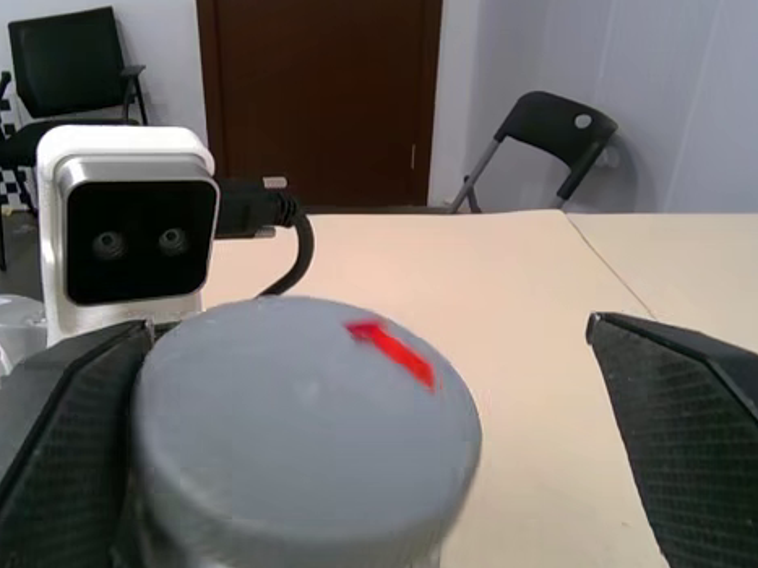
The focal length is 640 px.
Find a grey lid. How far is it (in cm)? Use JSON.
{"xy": [297, 460], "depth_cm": 7.9}
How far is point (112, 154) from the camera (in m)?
0.166
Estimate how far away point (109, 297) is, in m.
0.179
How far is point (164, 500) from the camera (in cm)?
7.8
